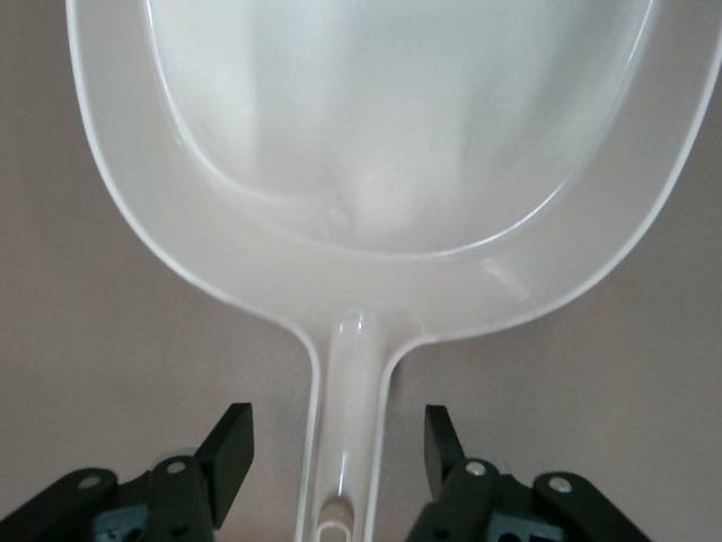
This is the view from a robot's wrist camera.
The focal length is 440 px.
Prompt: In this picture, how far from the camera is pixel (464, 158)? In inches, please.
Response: approximately 7.3 inches

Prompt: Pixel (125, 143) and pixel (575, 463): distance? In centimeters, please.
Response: approximately 27.8 centimeters

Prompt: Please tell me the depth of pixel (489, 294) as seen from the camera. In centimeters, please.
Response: approximately 17.3 centimeters

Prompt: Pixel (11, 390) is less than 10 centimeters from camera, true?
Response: no

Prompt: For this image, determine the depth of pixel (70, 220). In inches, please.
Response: approximately 8.7 inches

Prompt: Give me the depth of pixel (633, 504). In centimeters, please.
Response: approximately 25.8 centimeters

